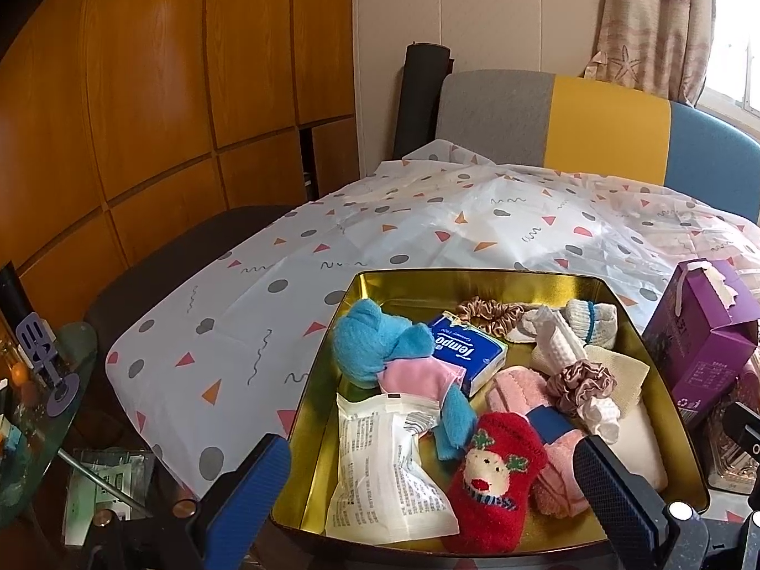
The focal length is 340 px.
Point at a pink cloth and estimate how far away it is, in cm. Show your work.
Location: (429, 377)
Opposite edges: (383, 370), (460, 384)
Size in the image = sqrt((460 - 383)^2 + (384 - 370)^2) = 78 px
Physical size ≈ 6.0 cm
Depth = focal length * physical size / size in the image = 340 * 6.0 / 78 = 26.2 cm
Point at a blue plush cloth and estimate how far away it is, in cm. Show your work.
Location: (371, 337)
Opposite edges: (336, 361), (408, 320)
Size in the image = sqrt((408 - 336)^2 + (361 - 320)^2) = 83 px
Physical size ≈ 6.5 cm
Depth = focal length * physical size / size in the image = 340 * 6.5 / 83 = 26.6 cm
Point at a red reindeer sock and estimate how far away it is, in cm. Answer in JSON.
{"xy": [490, 485], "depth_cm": 19.1}
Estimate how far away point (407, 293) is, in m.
0.381
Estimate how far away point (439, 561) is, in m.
0.156
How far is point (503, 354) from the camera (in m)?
0.291
